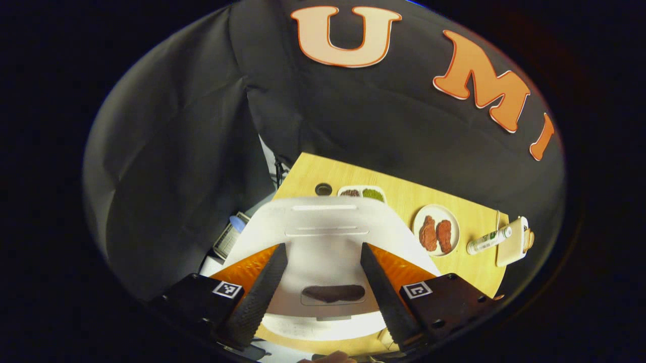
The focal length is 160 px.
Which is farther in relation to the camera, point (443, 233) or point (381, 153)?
point (381, 153)

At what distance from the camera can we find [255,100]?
62.3 cm

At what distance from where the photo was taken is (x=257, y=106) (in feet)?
2.152

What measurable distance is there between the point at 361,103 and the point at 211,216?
91.7cm

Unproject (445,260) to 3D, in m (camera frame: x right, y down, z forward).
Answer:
(0.401, 0.287, 0.356)

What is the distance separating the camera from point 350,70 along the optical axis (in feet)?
1.212

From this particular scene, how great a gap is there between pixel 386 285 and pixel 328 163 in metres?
0.579

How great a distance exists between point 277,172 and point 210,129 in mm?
674

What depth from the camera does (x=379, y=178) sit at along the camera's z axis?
0.586 metres

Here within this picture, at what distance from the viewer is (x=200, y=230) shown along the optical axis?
2.060ft

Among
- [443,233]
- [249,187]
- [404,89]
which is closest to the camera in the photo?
[404,89]

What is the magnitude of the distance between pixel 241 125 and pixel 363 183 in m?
0.639

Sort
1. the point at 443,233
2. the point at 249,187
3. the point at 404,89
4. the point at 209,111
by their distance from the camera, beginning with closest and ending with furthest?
the point at 404,89 → the point at 443,233 → the point at 209,111 → the point at 249,187

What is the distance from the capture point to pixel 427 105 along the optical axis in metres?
0.344

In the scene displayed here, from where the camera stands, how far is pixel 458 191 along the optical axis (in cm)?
53.8

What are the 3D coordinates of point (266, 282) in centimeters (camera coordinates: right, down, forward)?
(-3.9, 7.8, 8.7)

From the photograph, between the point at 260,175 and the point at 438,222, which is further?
the point at 260,175

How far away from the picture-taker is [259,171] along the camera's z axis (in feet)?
3.347

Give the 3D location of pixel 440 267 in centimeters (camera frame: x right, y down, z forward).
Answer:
(37.3, 30.6, 34.2)

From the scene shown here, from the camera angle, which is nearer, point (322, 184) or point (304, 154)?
point (322, 184)

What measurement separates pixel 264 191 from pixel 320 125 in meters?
0.795

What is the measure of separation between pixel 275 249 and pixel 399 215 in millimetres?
457

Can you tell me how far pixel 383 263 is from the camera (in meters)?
0.107
